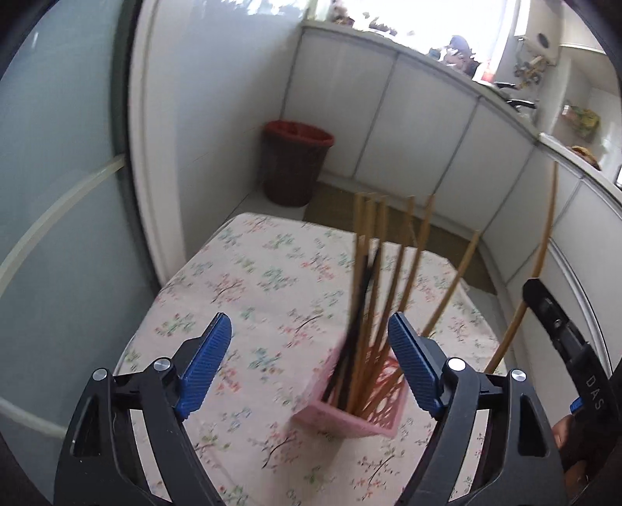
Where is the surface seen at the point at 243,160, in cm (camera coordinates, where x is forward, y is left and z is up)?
(77.0, 23.4, 33.0)

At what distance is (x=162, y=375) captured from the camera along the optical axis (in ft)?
0.201

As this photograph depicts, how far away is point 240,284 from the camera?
33.1 centimetres

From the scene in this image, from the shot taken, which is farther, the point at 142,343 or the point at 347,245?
the point at 347,245

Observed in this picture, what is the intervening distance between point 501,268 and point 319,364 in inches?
43.41

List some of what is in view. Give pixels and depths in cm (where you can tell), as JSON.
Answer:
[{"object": "flowered tablecloth", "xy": [253, 296], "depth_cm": 32.2}, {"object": "pink slotted holder", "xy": [350, 413]}, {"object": "red liner", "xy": [299, 133]}]

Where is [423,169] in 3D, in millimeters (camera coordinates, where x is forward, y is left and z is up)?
(977, -523, 394)

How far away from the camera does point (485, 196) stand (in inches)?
37.73

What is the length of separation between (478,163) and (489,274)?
560 millimetres

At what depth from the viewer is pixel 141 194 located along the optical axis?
0.679 feet

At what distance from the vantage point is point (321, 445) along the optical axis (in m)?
0.199

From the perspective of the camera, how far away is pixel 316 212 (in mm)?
976

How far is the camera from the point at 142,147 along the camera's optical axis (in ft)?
0.584

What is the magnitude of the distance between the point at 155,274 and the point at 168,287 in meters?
0.026

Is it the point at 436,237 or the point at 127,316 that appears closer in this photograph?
the point at 127,316

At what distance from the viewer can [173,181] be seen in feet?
0.874

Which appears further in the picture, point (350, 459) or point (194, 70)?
point (194, 70)

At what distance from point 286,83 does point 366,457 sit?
1.155 meters
